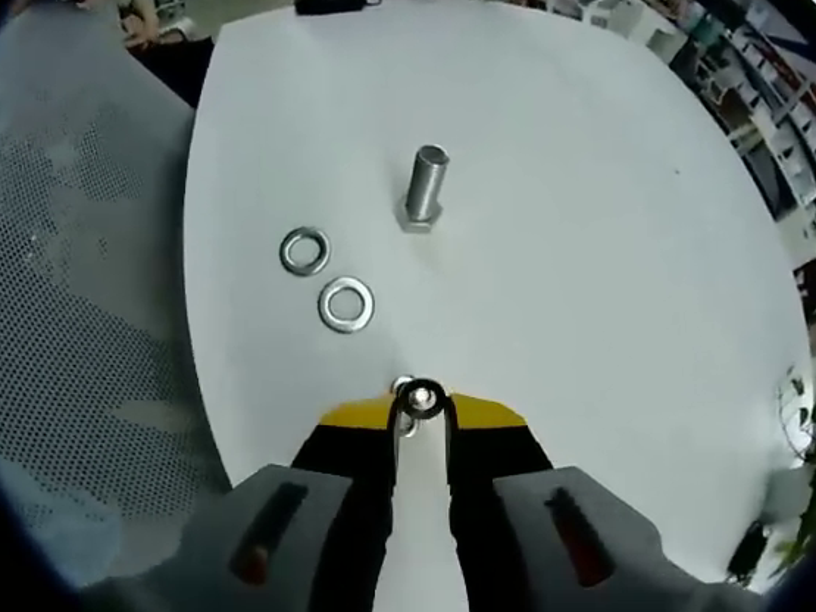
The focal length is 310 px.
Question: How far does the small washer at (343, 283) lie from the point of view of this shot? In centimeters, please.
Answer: 20.1 cm

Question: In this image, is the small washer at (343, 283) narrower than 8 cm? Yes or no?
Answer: yes

